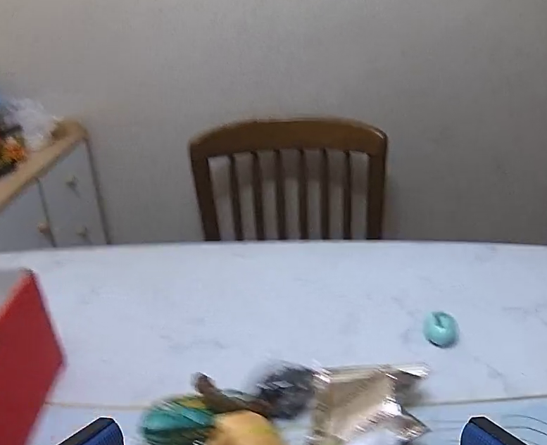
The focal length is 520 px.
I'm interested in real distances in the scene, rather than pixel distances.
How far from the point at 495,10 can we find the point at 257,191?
0.740m

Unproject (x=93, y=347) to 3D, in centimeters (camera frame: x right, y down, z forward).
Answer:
(-18.9, 12.5, 51.5)

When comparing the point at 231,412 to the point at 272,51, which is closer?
the point at 231,412

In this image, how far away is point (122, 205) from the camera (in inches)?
54.85

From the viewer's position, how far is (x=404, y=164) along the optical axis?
1.320 m

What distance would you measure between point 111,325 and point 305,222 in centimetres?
78.8

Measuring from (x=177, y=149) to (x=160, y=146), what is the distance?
4.7cm

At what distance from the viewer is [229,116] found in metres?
1.289

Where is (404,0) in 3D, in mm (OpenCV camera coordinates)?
(300, -535, 1146)

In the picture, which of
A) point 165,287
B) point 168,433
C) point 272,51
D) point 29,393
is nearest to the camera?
point 168,433

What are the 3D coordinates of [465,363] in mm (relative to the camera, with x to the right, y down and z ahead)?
(179, 128, 453)

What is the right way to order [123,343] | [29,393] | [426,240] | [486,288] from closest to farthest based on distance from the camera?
[29,393] → [123,343] → [486,288] → [426,240]

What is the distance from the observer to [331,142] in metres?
1.168

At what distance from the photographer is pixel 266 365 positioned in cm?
47.3

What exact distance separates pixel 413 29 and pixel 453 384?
3.206ft

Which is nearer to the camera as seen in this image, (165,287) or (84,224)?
(165,287)

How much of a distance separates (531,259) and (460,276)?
0.376 ft

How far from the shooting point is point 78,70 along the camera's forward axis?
4.072 ft

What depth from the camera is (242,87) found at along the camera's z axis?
1.257 m

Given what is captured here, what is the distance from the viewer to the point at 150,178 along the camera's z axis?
1.361m

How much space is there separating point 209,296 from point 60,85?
93.2 cm

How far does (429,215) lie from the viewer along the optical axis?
137.0cm

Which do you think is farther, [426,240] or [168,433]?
[426,240]
